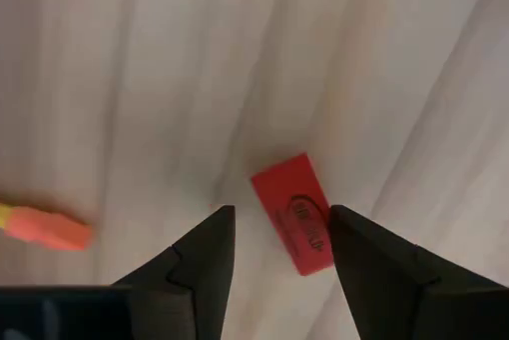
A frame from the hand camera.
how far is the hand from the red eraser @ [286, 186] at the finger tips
Approximately 1.1 cm.
